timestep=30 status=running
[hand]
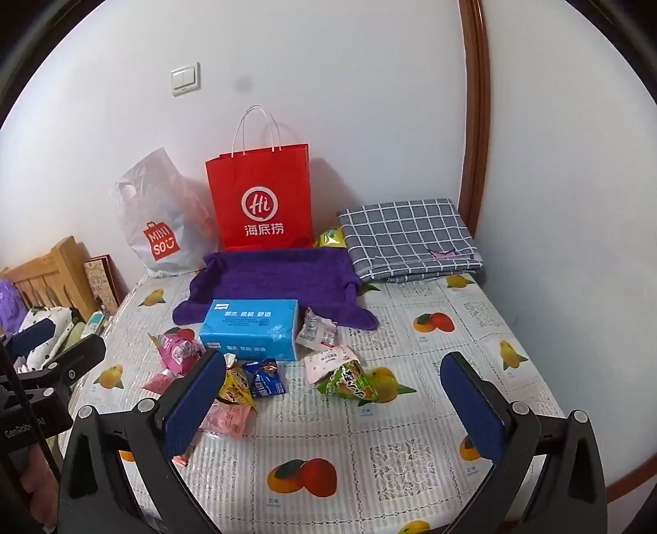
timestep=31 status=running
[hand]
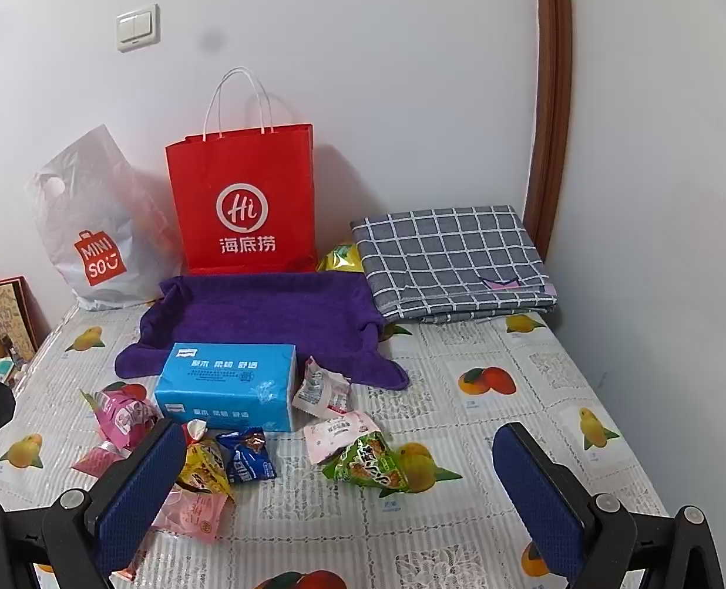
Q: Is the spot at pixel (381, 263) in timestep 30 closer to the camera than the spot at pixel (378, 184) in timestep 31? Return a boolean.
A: true
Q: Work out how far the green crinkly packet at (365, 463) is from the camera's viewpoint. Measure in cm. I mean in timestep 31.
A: approx. 30.4 centimeters
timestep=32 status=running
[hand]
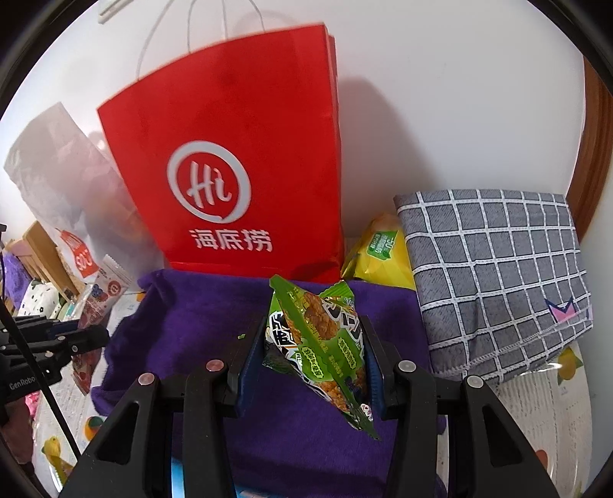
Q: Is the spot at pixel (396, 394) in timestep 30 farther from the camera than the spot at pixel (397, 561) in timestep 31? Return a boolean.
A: true
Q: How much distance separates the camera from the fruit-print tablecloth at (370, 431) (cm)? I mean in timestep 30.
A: approx. 28.2 centimeters
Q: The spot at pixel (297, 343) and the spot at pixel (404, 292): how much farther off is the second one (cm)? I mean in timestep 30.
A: approx. 13.0 centimeters
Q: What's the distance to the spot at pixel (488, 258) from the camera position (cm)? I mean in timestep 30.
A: approx. 64.8 centimeters
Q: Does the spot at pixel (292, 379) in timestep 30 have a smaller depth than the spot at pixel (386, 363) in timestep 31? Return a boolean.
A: true
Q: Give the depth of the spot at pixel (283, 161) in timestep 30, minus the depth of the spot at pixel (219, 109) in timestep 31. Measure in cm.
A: -7.7 centimeters
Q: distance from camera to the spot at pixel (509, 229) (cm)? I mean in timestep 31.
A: approx. 67.3 centimeters
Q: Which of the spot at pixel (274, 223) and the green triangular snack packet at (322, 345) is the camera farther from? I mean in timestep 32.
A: the spot at pixel (274, 223)
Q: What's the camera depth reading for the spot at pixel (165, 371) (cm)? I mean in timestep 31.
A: approx. 36.0 centimeters
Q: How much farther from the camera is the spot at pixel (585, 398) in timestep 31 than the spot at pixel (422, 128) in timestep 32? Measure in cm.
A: 17.5 centimeters
